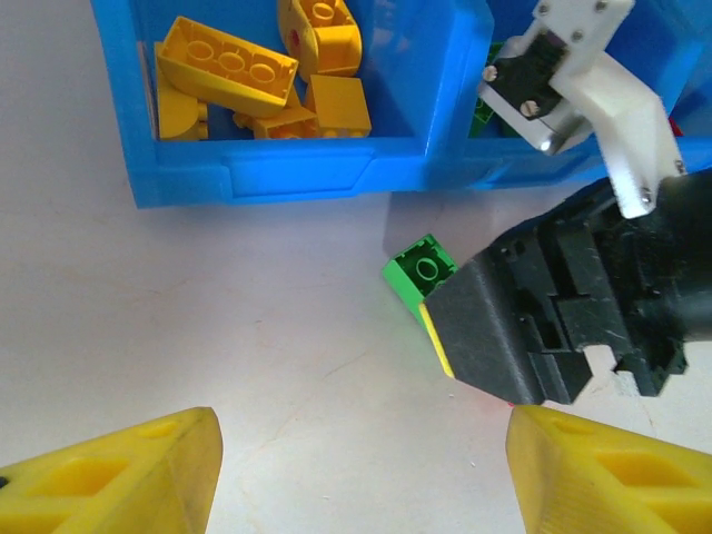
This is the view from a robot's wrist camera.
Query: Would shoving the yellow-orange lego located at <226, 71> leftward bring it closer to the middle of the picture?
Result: no
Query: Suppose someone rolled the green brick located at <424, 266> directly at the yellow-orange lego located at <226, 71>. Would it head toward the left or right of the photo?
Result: left
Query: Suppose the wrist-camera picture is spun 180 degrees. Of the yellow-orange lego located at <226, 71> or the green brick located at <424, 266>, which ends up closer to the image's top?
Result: the green brick
